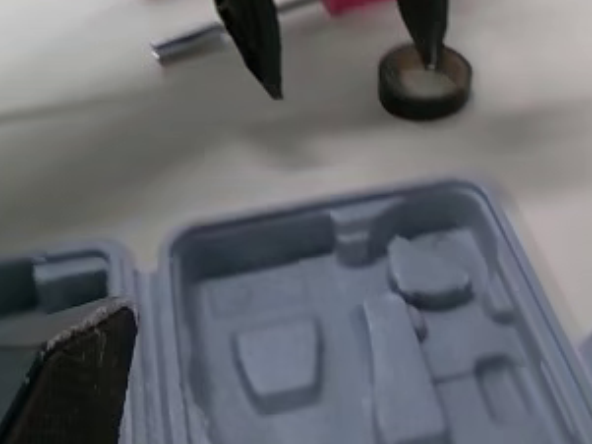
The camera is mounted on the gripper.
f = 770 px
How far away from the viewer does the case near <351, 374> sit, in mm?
241 millimetres
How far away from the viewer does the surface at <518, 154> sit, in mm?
309 millimetres
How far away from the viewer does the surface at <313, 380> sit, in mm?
240 millimetres
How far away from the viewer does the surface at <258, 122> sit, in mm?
334 millimetres
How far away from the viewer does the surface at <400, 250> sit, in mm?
267 millimetres
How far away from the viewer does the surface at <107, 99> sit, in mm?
354 millimetres
